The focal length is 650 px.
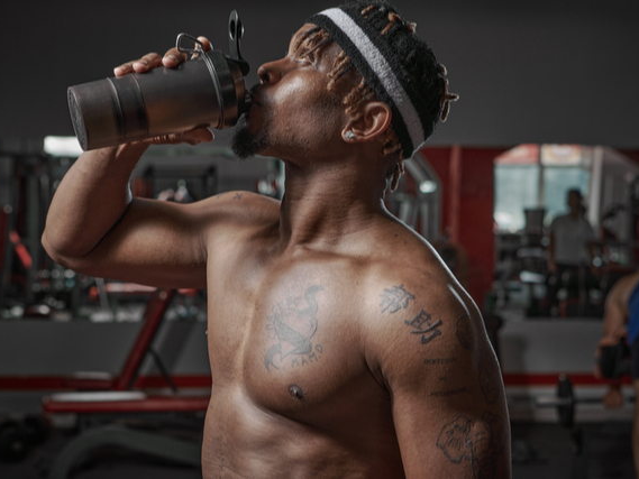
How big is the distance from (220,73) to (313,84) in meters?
0.13

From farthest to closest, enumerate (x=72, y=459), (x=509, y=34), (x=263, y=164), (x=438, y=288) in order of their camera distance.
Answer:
(x=263, y=164), (x=509, y=34), (x=72, y=459), (x=438, y=288)

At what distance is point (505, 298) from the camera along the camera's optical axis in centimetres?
592

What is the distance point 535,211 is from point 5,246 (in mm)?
4627

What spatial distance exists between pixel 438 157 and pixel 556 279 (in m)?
1.43

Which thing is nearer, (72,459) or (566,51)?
(72,459)

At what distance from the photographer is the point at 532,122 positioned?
14.3ft

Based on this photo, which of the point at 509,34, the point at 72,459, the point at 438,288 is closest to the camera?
the point at 438,288

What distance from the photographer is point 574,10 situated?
13.5 ft

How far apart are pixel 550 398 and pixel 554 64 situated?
216 cm

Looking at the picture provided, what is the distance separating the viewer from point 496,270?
19.7ft

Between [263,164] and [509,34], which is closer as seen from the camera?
[509,34]

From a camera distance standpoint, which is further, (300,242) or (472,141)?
(472,141)

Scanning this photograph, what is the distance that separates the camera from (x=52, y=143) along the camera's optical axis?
5.81 metres

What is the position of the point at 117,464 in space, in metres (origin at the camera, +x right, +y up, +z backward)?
(-1.23, -1.37, -4.05)

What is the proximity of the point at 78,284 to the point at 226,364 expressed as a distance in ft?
14.1

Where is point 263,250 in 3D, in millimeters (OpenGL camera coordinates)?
(-89, -18, -1044)

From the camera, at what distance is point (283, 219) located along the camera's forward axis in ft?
3.42

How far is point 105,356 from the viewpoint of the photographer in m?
4.80

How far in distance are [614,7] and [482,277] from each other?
243 centimetres

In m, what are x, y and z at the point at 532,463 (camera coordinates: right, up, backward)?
(1.34, -1.41, -4.01)

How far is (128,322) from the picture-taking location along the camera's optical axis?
483 centimetres

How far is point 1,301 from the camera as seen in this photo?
5191 millimetres
